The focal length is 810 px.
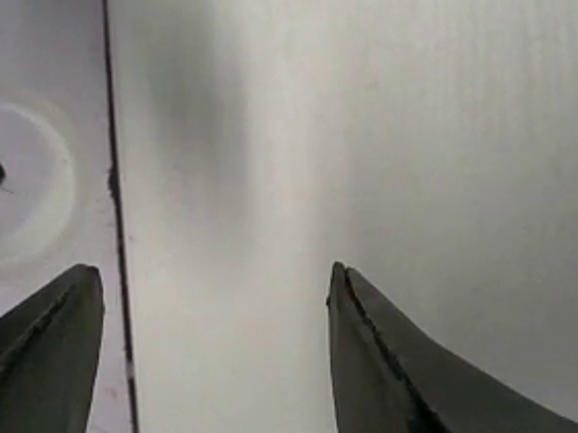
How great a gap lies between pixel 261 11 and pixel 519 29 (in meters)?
0.111

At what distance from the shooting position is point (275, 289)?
358 millimetres

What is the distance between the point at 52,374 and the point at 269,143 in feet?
0.815

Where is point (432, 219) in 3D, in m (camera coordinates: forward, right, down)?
(0.317, 0.055, 0.001)

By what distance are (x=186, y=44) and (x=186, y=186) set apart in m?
0.066

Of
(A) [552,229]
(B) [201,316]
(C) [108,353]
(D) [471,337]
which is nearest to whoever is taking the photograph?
(A) [552,229]

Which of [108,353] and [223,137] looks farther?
[108,353]

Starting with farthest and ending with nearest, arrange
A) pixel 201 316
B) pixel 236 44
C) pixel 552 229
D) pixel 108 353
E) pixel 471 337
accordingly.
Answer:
pixel 108 353, pixel 201 316, pixel 236 44, pixel 471 337, pixel 552 229

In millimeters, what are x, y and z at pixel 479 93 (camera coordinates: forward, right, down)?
(302, 70, -46)

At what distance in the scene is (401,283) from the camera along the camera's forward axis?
32.7 centimetres

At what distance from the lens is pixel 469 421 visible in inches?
3.18

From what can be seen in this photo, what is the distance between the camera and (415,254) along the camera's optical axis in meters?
0.322

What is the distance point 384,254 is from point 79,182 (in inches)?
6.73

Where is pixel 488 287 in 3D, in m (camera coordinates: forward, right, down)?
(0.309, 0.075, 0.027)

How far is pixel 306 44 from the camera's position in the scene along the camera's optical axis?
337 millimetres

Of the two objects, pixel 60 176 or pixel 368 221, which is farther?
pixel 60 176

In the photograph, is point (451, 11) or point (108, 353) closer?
point (451, 11)

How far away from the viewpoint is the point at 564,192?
0.953ft

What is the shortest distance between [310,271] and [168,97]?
0.353 ft

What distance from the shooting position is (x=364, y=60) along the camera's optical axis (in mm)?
324

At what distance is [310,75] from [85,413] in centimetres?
22.7

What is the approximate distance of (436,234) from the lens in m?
0.317

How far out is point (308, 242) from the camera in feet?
1.138
